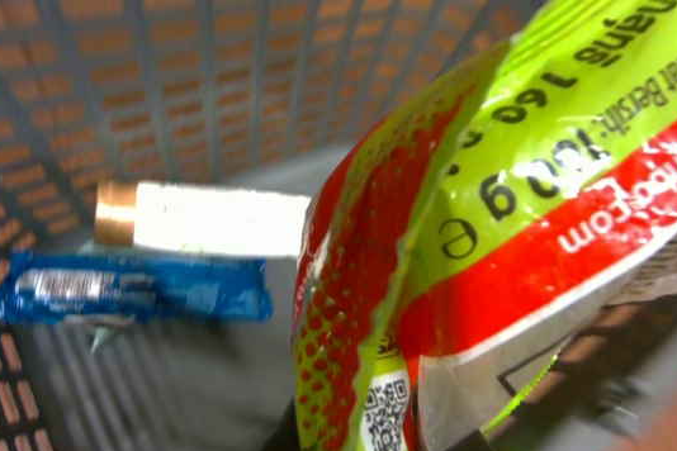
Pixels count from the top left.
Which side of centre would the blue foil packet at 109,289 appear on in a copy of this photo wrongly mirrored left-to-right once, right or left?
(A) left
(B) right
(B) right
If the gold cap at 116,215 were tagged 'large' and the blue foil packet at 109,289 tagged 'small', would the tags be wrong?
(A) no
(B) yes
(B) yes
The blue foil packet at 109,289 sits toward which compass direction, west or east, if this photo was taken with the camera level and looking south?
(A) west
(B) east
(B) east
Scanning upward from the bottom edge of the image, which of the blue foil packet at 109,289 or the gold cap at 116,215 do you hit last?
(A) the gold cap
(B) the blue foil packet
(A) the gold cap
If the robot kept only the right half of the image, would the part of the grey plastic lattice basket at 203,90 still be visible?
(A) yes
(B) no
(B) no
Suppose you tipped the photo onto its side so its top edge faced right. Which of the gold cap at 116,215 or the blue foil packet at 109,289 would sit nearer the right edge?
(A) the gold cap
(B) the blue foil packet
(A) the gold cap
